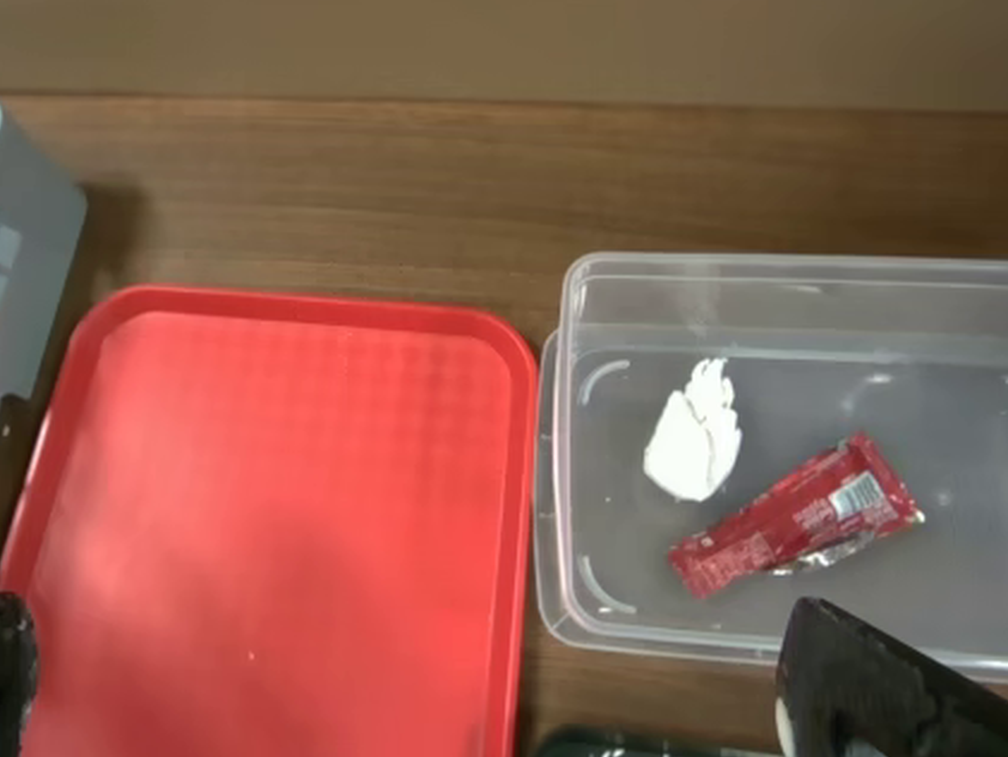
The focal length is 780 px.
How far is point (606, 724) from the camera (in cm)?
39.8
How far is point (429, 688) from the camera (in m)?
0.413
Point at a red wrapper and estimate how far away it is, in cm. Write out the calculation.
Position in the image: (841, 504)
Edge pixels: (687, 588), (895, 473)
Size in the image = √((895 - 687)² + (588 - 473)²) = 238 px
Real size ≈ 13.3 cm
Distance = focal length × real size / size in the image = 780 × 13.3 / 238 = 43.6 cm
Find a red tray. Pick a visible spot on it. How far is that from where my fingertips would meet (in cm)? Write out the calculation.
Where the fingertips would meet: pixel (405, 632), depth ≈ 9.5 cm
Red tray: pixel (262, 564), depth ≈ 44.8 cm
Ahead = object depth - fingertip depth = 44.8 - 9.5 = 35.3 cm
Right of the fingertips ≈ -8.3 cm
Down from the fingertips ≈ 9.0 cm
Distance = √(ahead² + right² + down²) = √(35.3² + (-8.3)² + 9.0²) = 37.4 cm
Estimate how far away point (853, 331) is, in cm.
43.3
